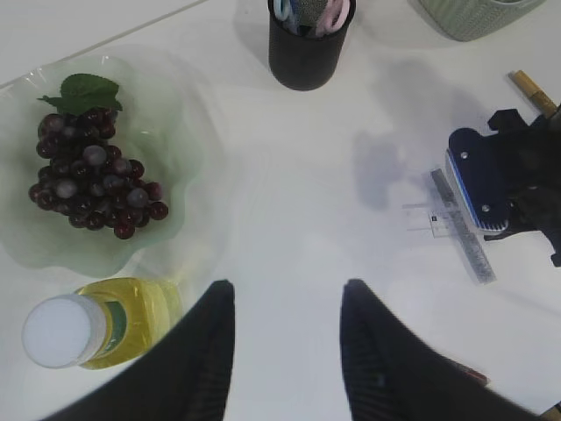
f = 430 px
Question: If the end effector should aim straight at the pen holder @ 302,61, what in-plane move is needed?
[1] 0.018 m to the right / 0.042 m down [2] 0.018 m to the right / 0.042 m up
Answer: [2]

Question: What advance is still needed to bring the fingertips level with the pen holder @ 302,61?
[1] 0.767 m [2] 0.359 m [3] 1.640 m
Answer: [2]

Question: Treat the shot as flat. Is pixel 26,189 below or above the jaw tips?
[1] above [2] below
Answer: [1]

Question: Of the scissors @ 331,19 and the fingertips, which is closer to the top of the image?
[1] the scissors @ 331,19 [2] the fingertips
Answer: [1]

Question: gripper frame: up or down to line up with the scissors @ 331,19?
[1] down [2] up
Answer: [2]

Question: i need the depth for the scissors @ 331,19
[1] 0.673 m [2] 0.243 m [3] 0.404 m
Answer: [3]

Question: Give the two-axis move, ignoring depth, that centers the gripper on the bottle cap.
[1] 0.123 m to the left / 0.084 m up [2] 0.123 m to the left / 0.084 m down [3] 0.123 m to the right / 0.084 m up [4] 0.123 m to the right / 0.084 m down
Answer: [2]

